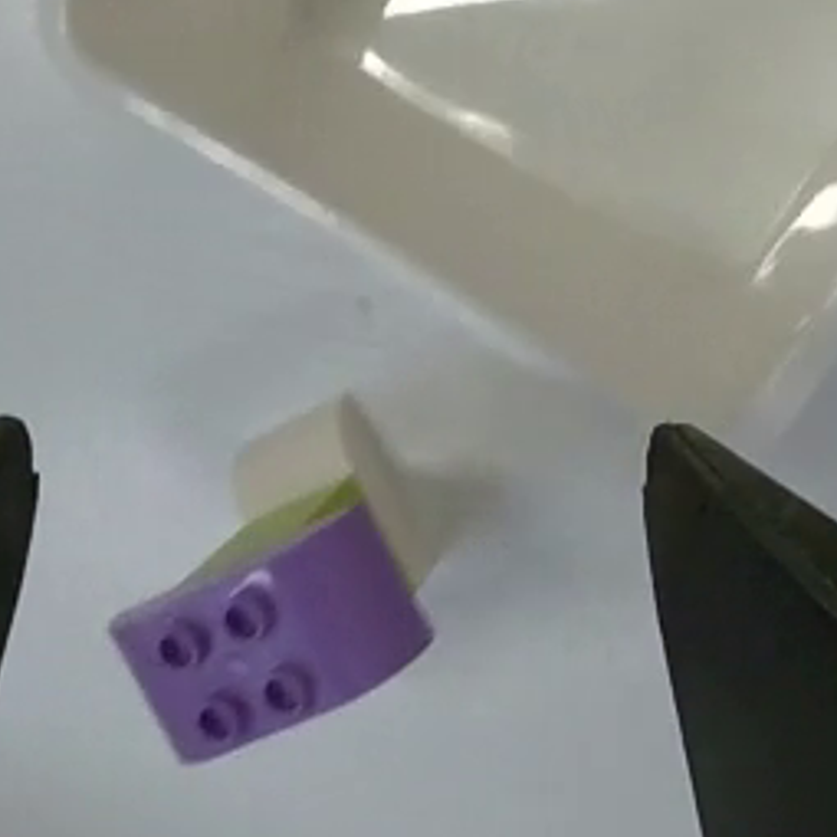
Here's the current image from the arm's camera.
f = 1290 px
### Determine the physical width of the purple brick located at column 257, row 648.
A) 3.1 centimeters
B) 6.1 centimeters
A

